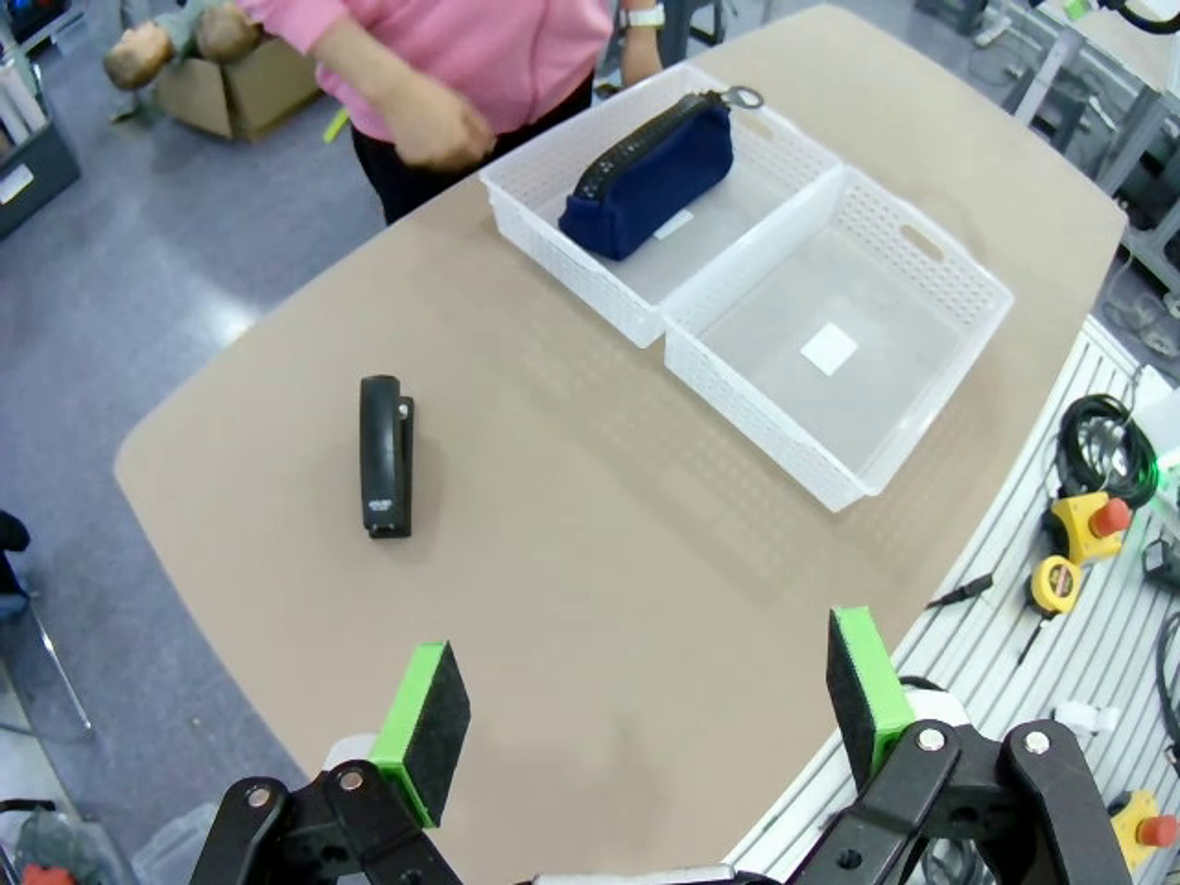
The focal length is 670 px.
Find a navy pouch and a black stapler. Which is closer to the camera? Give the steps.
Navy pouch: pixel (677, 155), depth ≈ 59.6 cm
Black stapler: pixel (388, 413), depth ≈ 47.9 cm
Comparison: 47.9 < 59.6
Closer to the camera: black stapler
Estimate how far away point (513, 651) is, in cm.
46.7
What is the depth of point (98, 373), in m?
1.559
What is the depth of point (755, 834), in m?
0.534
